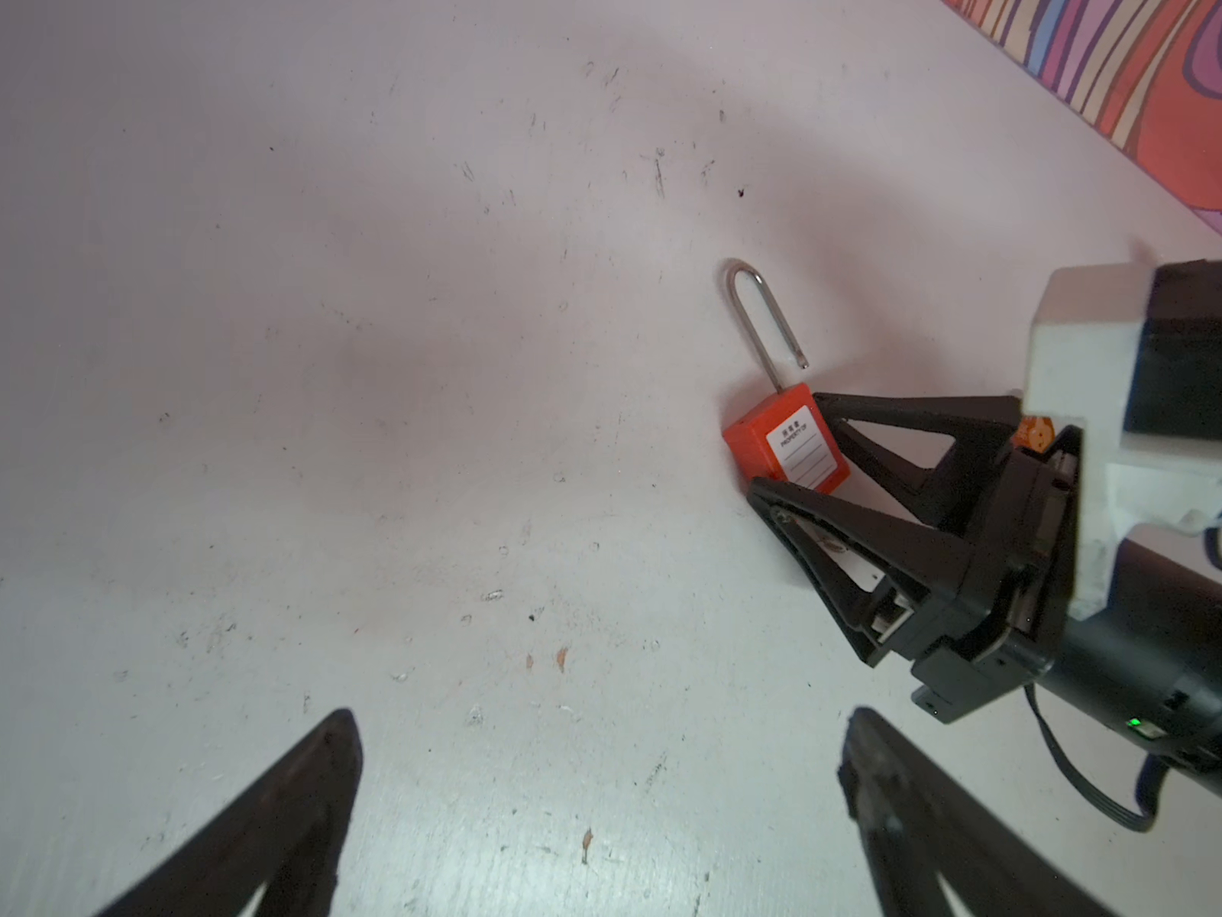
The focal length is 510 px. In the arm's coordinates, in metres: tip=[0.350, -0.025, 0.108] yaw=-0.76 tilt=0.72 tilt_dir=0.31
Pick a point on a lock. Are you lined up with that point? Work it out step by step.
Lock: pixel (782, 444)
Going straight down, the gripper lands at: (488, 646)
Gap right in the image ≈ 0.118 m
Gap up in the image ≈ 0.072 m
Image right, in the arm's axes = (cos(yaw), sin(yaw)) = (cos(-0.76), sin(-0.76)) = (0.725, -0.689)
Image up, in the arm's axes = (-sin(yaw), cos(yaw)) = (0.689, 0.725)
Move = gap right × image right + gap up × image up = 0.118 × (0.725, -0.689) + 0.072 × (0.689, 0.725) = (0.135, -0.029) m
Target = tip + move = (0.350, -0.025) + (0.135, -0.029) = (0.485, -0.054) m
Distance to move = √(0.135² + (-0.029)²) = 0.138 m
Lined up (within 0.02 m)? 0.138 ≥ 0.02, so no
